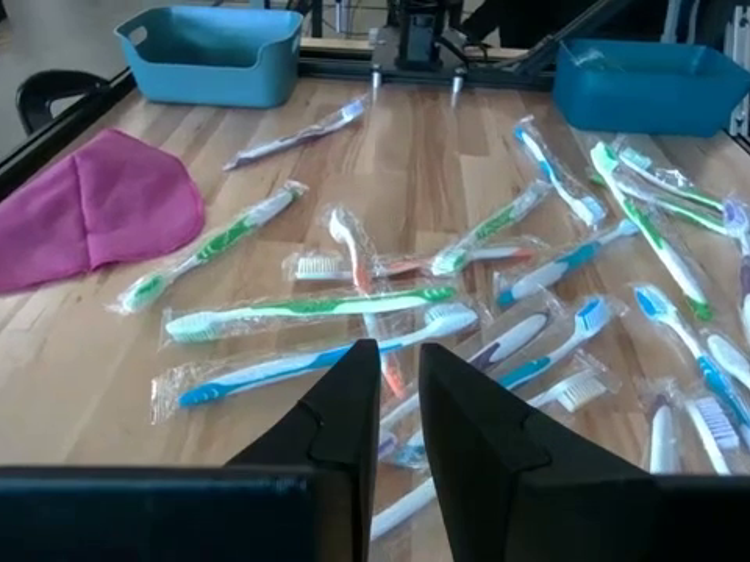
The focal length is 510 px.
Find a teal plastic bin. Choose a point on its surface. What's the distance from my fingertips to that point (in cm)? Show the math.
Where the fingertips would meet: at (400, 373), depth ≈ 11.0 cm
Teal plastic bin: at (236, 46), depth ≈ 67.3 cm
Ahead = object depth − fingertip depth = 67.3 − 11.0 = 56.3 cm
Right of the fingertips ≈ -16.6 cm
Down from the fingertips ≈ -33.9 cm
Distance = √(ahead² + right² + down²) = √(56.3² + (-16.6)² + (-33.9)²) = 67.8 cm
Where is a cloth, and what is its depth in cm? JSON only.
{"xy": [108, 209], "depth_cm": 41.4}
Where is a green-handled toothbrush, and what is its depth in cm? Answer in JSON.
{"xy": [147, 289], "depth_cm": 34.6}
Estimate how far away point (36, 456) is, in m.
0.259
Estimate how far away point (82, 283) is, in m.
0.362
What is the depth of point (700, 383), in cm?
30.0
